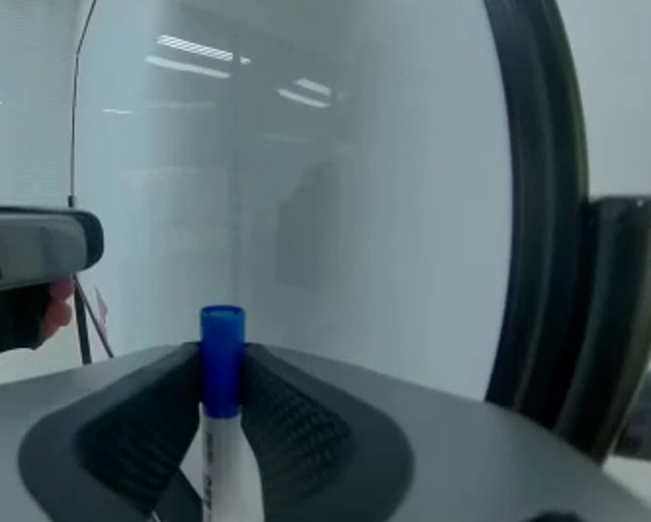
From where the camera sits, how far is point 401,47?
90 millimetres

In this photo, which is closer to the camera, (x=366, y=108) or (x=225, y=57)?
(x=366, y=108)

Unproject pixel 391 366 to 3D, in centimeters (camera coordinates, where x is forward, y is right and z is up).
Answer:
(11.8, 2.6, -4.0)

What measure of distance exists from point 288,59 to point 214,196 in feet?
0.325

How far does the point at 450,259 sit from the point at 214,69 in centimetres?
17.4

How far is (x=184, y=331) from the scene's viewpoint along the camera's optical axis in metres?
0.242

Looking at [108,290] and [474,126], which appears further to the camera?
[108,290]

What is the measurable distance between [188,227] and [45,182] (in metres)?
1.180

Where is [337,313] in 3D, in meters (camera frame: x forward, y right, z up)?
(0.132, 0.005, -0.022)

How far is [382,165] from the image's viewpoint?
106 mm

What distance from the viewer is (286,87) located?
0.411 ft

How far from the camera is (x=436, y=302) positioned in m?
0.103

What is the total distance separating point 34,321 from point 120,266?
311mm

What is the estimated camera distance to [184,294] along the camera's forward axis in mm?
232

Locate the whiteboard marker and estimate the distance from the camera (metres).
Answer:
(219, 454), 0.120 metres

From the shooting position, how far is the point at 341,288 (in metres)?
0.128

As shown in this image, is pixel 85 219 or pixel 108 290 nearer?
pixel 85 219

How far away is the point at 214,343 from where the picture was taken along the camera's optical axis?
0.108 meters
